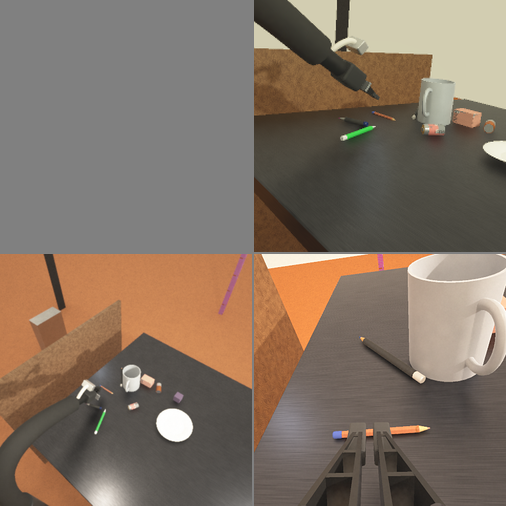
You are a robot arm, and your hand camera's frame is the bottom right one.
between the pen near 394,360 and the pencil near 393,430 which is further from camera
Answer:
The pen.
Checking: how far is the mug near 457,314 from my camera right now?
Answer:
Depth: 0.190 metres.
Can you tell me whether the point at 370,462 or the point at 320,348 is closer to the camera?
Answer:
Should be the point at 370,462.
